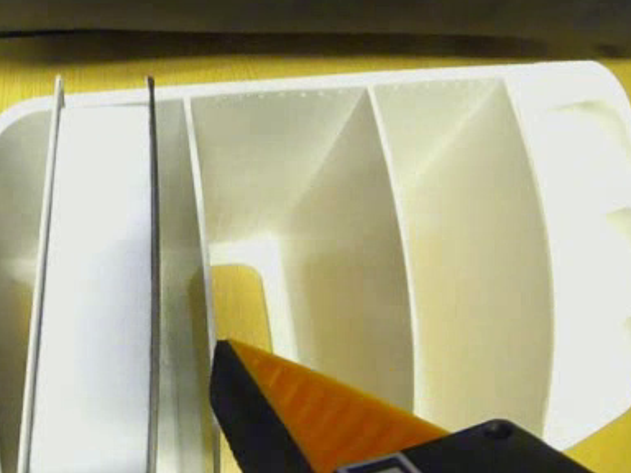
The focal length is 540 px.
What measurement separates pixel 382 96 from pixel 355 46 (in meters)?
0.220

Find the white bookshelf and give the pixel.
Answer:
(452,253)

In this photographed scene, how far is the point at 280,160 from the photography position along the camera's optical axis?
0.268 metres

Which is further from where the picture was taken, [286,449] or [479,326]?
[479,326]

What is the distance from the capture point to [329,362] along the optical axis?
1.022 ft

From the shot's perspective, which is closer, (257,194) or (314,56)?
(257,194)

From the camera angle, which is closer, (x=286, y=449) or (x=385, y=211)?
(x=286, y=449)

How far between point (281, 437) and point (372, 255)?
0.500ft

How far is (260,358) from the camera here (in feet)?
0.453

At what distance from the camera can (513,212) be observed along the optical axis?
10.70 inches

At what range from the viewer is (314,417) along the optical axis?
0.113 meters

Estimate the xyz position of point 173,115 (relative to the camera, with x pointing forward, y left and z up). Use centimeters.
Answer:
(20.2, 5.8, 5.6)

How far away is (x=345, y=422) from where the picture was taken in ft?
0.368

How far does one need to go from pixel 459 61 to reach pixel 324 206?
28.0cm

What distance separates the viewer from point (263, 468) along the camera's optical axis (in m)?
0.112

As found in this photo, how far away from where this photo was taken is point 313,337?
33.6cm

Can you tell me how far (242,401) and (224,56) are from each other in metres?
0.336

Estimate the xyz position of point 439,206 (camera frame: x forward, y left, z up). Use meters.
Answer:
(0.332, -0.081, 0.018)
